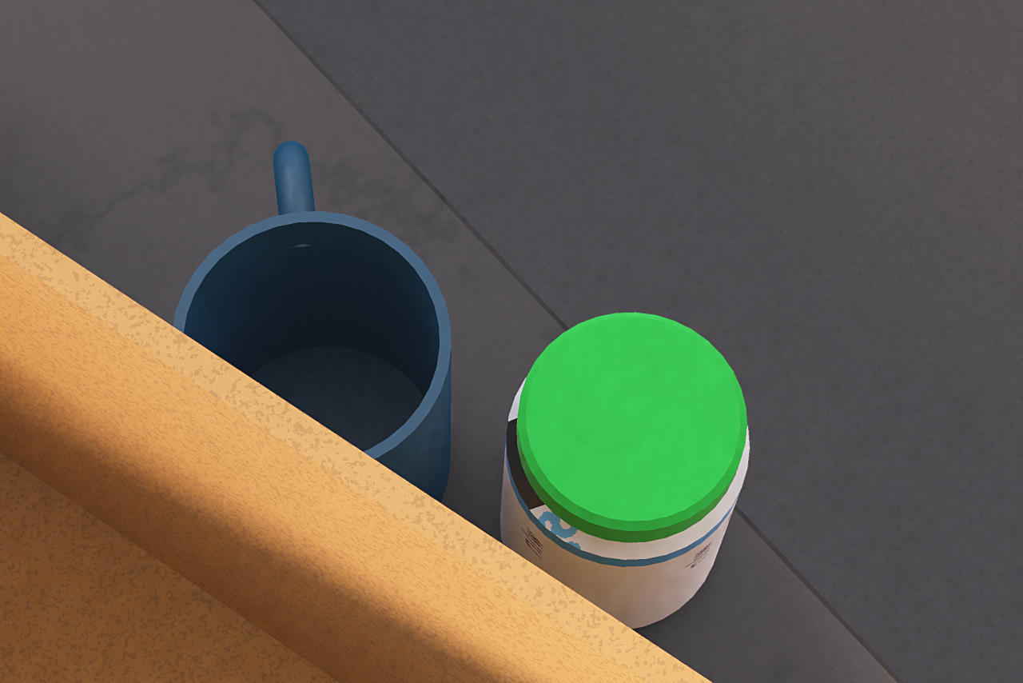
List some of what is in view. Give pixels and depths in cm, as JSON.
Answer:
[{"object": "jar", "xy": [625, 463], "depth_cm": 66.4}]

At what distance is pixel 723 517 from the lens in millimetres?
683

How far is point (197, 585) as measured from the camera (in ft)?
2.467

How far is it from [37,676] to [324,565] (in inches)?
6.21

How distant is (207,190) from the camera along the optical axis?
79.8cm

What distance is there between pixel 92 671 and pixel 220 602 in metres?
0.041

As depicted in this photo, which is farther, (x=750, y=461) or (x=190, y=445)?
(x=750, y=461)

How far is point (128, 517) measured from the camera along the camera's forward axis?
28.61 inches

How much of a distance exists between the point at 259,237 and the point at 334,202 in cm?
11.1

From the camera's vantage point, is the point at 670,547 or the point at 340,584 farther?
the point at 670,547

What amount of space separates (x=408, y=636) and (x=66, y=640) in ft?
0.508

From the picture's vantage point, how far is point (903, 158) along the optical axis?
5.656 ft

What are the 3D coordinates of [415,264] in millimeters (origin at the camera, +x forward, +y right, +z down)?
(684, -25, -20)

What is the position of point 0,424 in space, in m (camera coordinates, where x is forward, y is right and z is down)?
(0.726, -0.141, 0.023)

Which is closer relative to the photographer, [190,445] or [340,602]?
[190,445]

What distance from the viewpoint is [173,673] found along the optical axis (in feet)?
2.443

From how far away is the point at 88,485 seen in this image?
0.724 meters

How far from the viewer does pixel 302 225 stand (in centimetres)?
69.0
